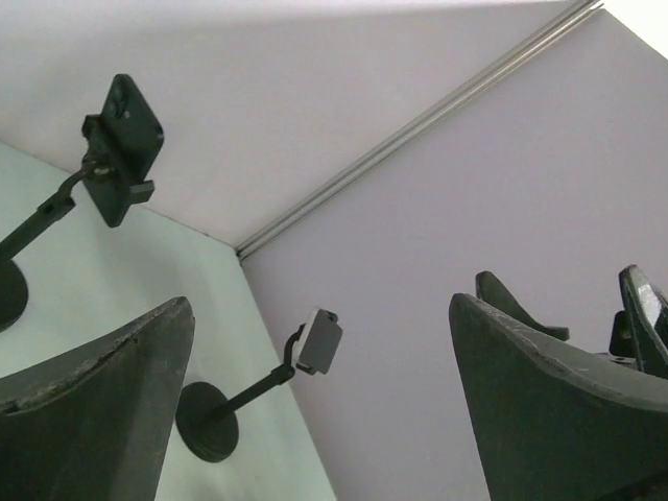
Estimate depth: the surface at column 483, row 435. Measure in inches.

4.7

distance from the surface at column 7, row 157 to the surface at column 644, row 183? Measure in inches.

40.1

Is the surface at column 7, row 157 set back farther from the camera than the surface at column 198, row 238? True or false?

false

